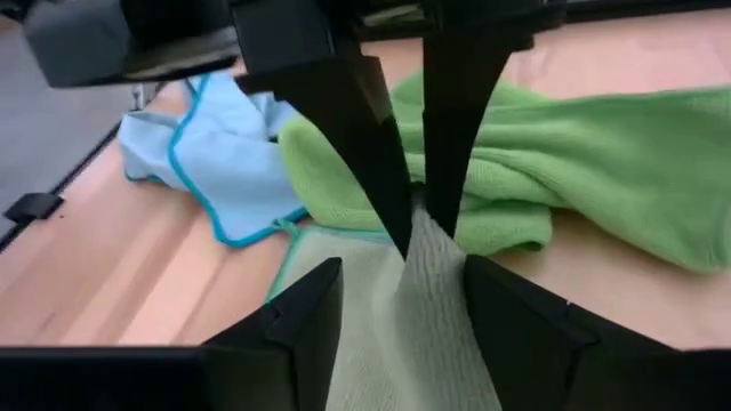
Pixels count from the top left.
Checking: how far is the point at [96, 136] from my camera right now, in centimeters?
Approx. 42.5 cm
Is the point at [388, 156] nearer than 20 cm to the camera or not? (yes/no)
Yes
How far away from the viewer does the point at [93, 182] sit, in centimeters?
Approx. 36.3 cm
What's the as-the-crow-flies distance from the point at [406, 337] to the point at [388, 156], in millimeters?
Approx. 54 mm
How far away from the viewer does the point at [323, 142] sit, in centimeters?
Approx. 24.9 cm
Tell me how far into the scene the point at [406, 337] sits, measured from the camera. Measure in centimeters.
Approx. 11.1 cm
